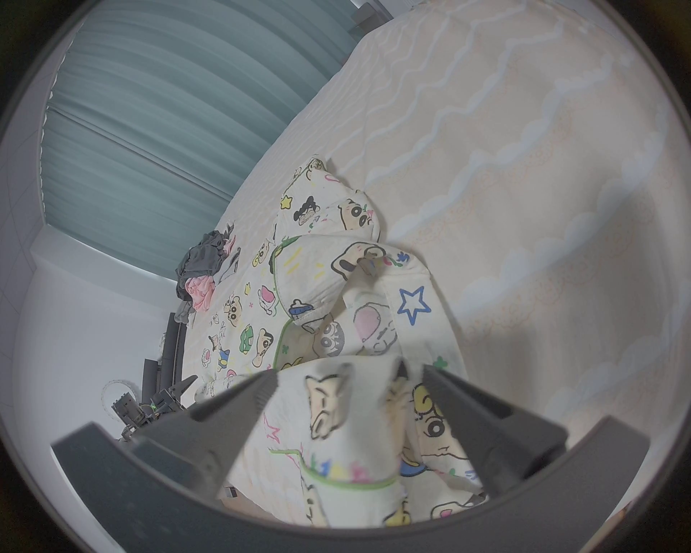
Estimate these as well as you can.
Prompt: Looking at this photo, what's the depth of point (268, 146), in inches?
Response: Around 45.8 inches.

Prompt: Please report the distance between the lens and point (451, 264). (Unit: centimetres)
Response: Around 11.4 centimetres.

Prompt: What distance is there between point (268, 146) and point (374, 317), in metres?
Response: Around 1.566 metres.

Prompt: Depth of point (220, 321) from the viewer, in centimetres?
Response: Around 36.4 centimetres.

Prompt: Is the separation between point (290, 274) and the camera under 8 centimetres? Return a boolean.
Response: False

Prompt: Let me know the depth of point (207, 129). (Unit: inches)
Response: Around 35.9 inches.

